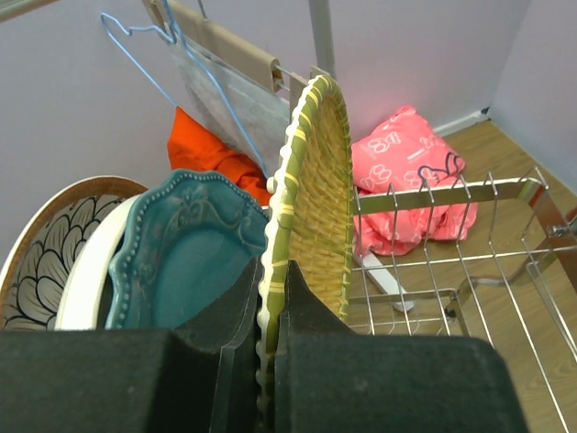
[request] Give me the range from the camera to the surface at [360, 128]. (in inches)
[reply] around 31.4 in
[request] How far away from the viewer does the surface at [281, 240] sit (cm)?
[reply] around 9.9 cm
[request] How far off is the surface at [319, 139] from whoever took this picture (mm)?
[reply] around 179 mm
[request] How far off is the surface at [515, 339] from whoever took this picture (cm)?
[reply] around 57.7 cm
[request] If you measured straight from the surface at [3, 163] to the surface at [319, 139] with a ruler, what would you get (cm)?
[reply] around 59.9 cm
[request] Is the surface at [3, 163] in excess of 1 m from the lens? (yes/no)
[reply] no
